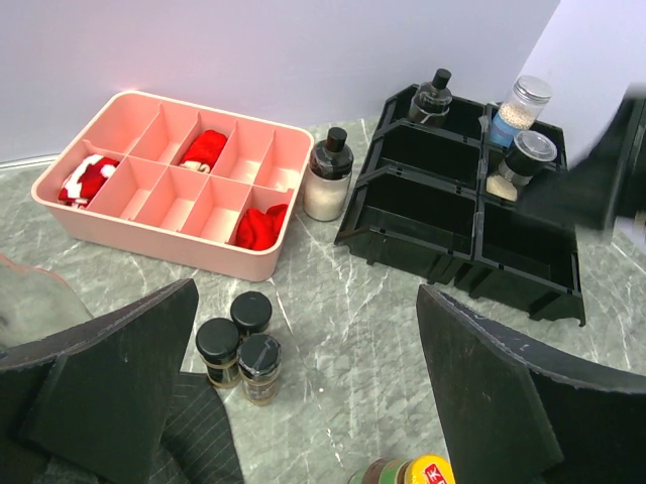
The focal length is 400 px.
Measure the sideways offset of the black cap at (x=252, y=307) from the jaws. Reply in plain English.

The arm's lateral step to align the jaws with the black cap at (x=252, y=307) is 6.3 centimeters left.

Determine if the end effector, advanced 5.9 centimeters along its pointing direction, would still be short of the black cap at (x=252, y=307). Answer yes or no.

Yes

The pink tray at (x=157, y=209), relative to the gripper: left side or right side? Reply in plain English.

Relative to my fingers, the pink tray at (x=157, y=209) is on my left.

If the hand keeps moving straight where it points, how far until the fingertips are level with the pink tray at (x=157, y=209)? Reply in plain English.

The remaining forward travel before the fingers are even with the pink tray at (x=157, y=209) is 29.1 centimeters.

